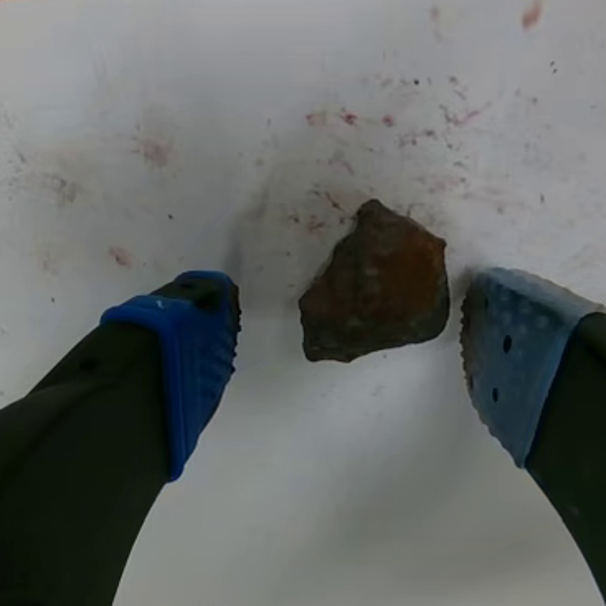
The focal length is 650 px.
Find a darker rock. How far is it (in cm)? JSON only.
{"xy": [380, 294], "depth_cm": 10.3}
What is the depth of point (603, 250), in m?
0.113
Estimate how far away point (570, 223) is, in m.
0.111
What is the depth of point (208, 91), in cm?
10.3
